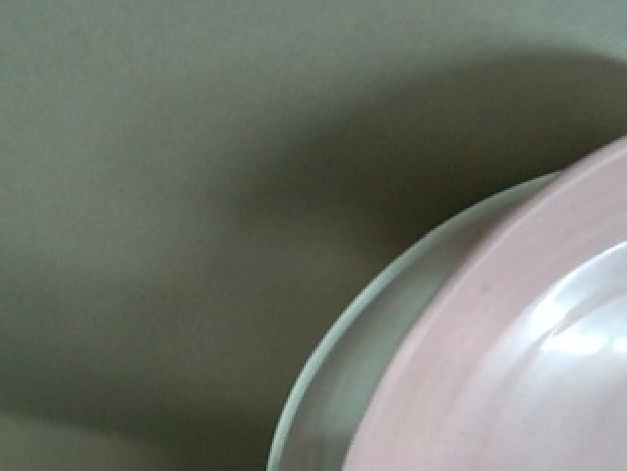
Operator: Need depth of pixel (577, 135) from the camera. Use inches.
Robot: around 8.1 in
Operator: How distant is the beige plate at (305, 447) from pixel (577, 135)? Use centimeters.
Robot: around 11.0 cm
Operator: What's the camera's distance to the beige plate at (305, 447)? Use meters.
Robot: around 0.199 m
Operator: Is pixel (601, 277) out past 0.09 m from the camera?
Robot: yes
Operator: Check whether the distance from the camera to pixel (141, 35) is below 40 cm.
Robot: yes
